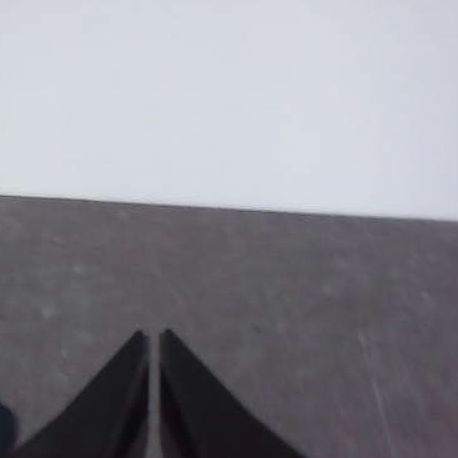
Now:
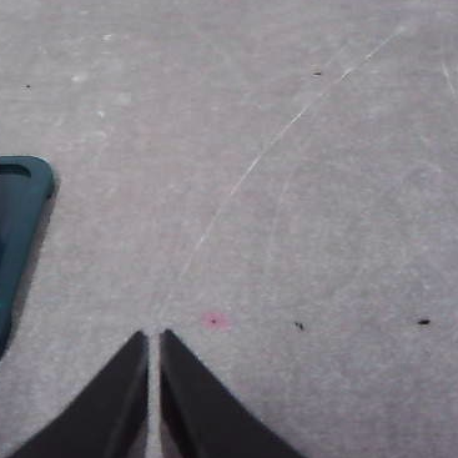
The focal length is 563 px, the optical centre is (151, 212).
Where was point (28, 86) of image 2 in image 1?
[1, 317]
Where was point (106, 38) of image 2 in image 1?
[76, 269]
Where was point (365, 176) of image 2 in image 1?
hidden
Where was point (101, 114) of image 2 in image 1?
[64, 354]
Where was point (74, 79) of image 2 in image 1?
[43, 313]
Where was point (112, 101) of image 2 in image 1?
[76, 341]
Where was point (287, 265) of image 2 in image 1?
out of view
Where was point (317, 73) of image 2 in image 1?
[255, 327]
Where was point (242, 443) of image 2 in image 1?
on the gripper
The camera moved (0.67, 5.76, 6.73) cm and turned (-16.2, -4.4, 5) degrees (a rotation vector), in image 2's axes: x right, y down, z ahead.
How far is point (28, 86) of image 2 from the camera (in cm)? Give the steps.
Match in image 1: (1, 317)
Lens distortion: small
Without the rotation = (1, 317) rotated by (16.2, 4.4, -5) degrees = (51, 167)
Shift in y = 167 - 86 = 81 px
Pixels from centre = 167 - 212 = -45 px
Depth = (focal length * move down - pixels from centre * move ahead) / shift = (563 * 5.76 - (-45) * 6.73) / 81 = (3242.88 - (-302.85)) / 81 = 3545.73 / 81 = 43.8 cm
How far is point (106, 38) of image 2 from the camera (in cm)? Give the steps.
Match in image 1: (76, 269)
Lens distortion: small
Without the rotation = (76, 269) rotated by (16.2, 4.4, -5) degrees = (118, 113)
Shift in y = 113 - 38 = 75 px
Pixels from centre = 113 - 212 = -99 px
Depth = (focal length * move down - pixels from centre * move ahead) / shift = (563 * 5.76 - (-99) * 6.73) / 75 = (3242.88 - (-666.27)) / 75 = 3909.15 / 75 = 52.1 cm
